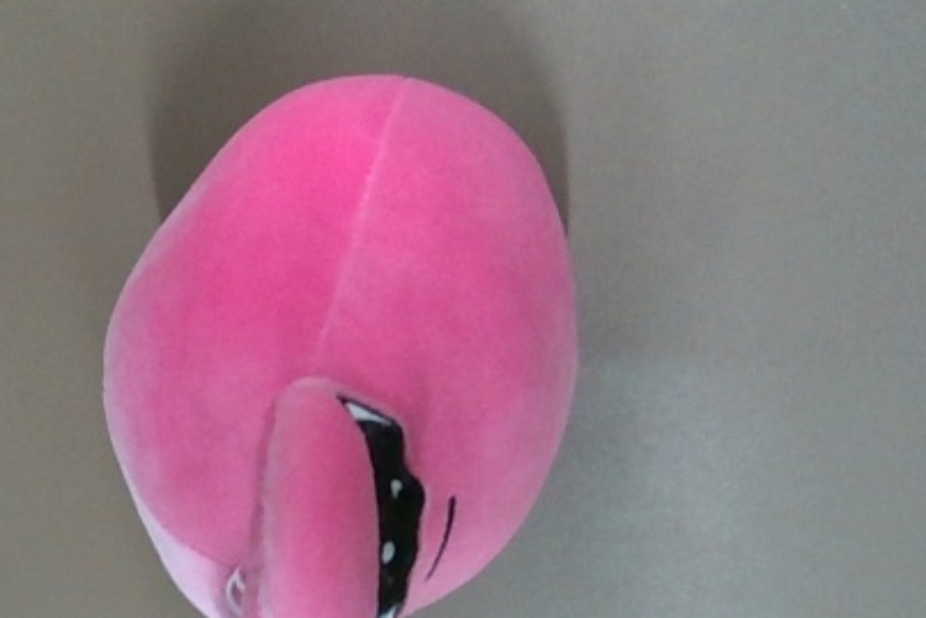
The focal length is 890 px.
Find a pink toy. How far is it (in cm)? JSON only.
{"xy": [357, 371], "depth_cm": 20.0}
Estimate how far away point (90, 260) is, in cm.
36.6
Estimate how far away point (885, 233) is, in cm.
28.2
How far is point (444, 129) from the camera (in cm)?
23.8
